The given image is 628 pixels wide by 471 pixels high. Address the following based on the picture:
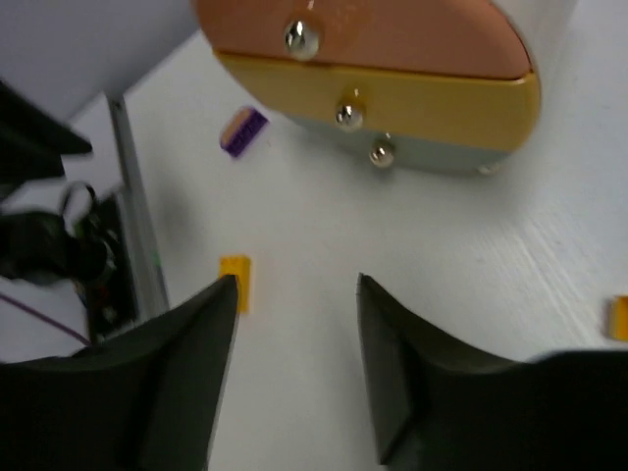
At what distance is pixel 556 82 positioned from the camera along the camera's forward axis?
33.8cm

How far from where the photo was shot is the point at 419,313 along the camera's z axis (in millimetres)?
353

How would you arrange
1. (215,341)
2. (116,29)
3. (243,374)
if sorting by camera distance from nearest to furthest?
(215,341) → (243,374) → (116,29)

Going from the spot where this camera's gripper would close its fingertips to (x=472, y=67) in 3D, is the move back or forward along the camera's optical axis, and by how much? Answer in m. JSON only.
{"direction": "forward", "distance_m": 0.042}

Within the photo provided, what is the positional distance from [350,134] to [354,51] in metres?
0.13

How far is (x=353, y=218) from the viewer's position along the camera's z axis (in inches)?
15.80

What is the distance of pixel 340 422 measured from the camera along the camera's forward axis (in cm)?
36.5

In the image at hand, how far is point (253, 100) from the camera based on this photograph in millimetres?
499

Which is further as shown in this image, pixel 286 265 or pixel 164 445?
pixel 286 265

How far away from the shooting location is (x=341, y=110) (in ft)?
0.86

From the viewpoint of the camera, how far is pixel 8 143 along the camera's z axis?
0.23 metres

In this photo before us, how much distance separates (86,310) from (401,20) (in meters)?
0.56

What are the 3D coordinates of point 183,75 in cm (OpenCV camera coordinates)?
(-19.8, -25.0, 57.5)

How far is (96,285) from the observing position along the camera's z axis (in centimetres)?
52.8

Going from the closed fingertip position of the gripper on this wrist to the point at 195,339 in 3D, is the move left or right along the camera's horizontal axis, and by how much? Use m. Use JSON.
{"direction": "left", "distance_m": 0.025}

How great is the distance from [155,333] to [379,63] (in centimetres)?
19.0

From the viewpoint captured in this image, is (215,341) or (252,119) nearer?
(215,341)

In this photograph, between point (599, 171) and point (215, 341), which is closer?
point (215, 341)

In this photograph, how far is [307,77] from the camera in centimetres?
25.9

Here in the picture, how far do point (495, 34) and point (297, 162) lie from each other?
0.30 m

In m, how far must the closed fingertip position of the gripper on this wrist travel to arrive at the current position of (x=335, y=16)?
0.14

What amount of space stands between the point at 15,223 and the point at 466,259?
0.49m

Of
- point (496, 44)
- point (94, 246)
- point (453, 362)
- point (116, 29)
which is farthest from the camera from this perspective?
point (116, 29)

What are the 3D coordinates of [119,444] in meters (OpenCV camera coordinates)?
(-0.034, 0.035, 0.065)

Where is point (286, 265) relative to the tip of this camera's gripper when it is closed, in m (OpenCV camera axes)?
(-0.025, 0.010, 0.278)

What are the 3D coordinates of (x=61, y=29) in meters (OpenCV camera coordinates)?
(-0.363, -0.304, 0.546)
